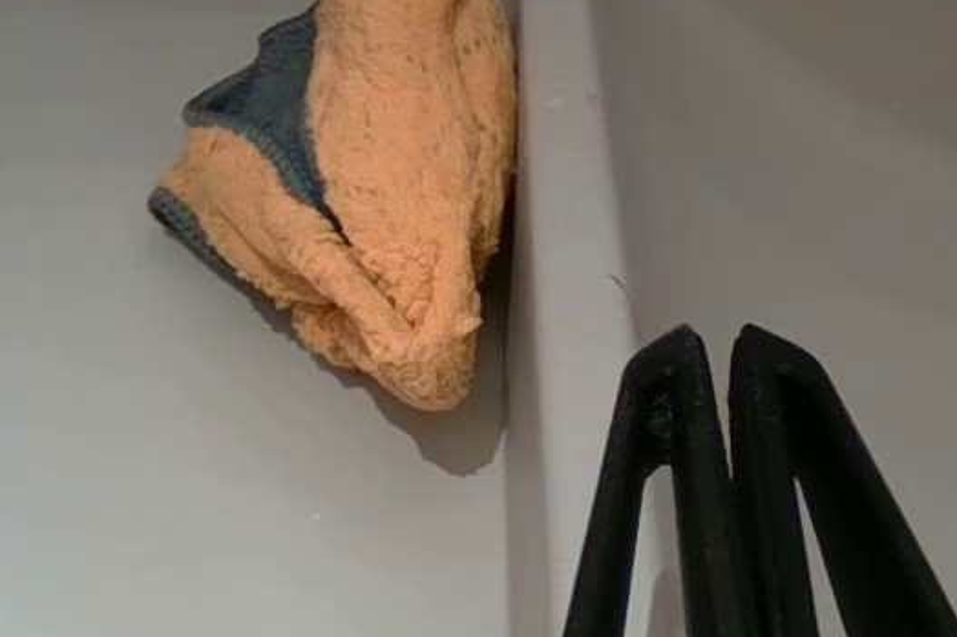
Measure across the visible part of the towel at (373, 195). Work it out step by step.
True size ≈ 7.2 cm
Edges: (276, 309), (510, 36)
Size in pixels = √((510 - 276)² + (309 - 36)²) = 360 px
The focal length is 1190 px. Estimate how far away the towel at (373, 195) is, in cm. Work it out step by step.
Depth = focal length × true size / size in pixels = 1190 × 7.2 / 360 = 23.8 cm
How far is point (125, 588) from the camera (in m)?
0.226
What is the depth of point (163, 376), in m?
0.263
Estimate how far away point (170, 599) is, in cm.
22.4
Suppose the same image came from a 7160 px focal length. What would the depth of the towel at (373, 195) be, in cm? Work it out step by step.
Depth = focal length × true size / size in pixels = 7160 × 7.2 / 360 = 143.2 cm
